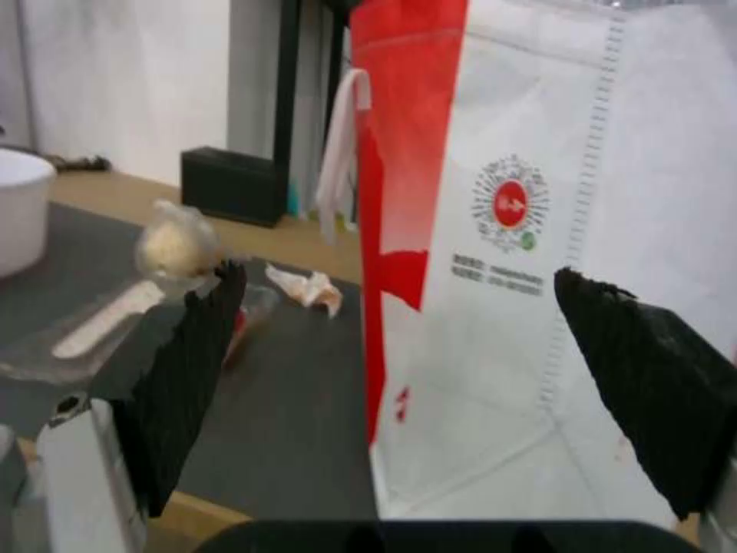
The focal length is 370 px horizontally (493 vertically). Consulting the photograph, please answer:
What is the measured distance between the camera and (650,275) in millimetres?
232

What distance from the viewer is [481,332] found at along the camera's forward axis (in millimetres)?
258

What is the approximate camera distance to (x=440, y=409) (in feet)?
0.908

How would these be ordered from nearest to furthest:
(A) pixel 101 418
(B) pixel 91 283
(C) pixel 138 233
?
1. (A) pixel 101 418
2. (B) pixel 91 283
3. (C) pixel 138 233

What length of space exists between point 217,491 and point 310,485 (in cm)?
7.3

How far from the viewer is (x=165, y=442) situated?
3.09 inches

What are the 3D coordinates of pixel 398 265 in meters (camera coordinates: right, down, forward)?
(0.020, -0.006, 0.273)

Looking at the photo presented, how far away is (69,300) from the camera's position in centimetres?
45.7

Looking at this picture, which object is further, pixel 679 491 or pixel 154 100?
pixel 154 100

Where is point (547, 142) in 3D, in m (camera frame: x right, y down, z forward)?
(0.110, -0.062, 0.232)

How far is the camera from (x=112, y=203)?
769mm

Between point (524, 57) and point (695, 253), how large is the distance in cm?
13.6

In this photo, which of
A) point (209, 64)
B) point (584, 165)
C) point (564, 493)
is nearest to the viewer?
point (584, 165)

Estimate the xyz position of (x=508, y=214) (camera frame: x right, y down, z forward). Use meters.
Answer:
(0.089, -0.030, 0.242)

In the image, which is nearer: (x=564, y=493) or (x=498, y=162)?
(x=498, y=162)

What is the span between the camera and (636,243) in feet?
0.756

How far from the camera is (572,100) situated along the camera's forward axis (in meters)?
0.226

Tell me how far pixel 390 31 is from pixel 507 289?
0.516 ft

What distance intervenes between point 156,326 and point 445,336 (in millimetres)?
207

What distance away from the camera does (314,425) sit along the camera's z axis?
36.8 centimetres

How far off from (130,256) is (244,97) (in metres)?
0.518

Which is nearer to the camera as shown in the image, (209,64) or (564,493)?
(564,493)

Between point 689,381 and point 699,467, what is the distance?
0.012 meters
